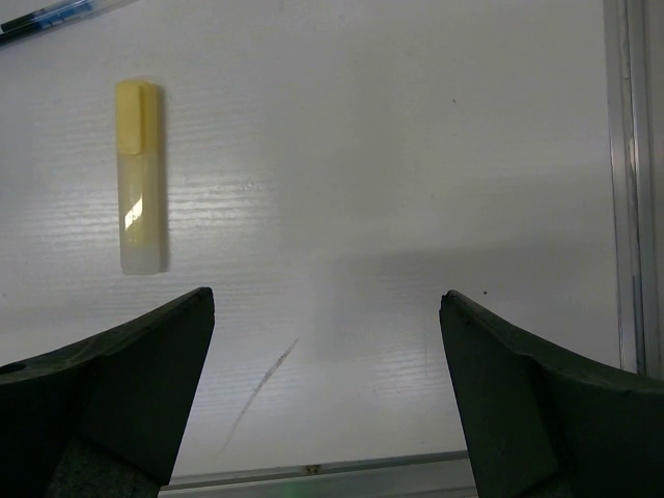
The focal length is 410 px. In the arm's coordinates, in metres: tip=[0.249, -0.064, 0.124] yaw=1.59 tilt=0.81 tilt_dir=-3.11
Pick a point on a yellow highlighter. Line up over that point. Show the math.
Yellow highlighter: pixel (137, 101)
Going straight down, the gripper lands at: (336, 265)
Error right in the picture ≈ -0.117 m
Error up in the picture ≈ 0.099 m
Picture right, in the arm's axes = (cos(yaw), sin(yaw)) = (cos(1.59), sin(1.59)) = (-0.019, 1.000)
Picture up, in the arm's axes = (-sin(yaw), cos(yaw)) = (-1.000, -0.019)
Move = error right × picture right + error up × picture up = -0.117 × (-0.019, 1.000) + 0.099 × (-1.000, -0.019) = (-0.097, -0.119) m
New position = tip + move = (0.249, -0.064) + (-0.097, -0.119) = (0.152, -0.183) m
Length of the move = √((-0.097)² + (-0.119)²) = 0.154 m
Lined up already (within 0.02 m)? 0.154 ≥ 0.02, so no
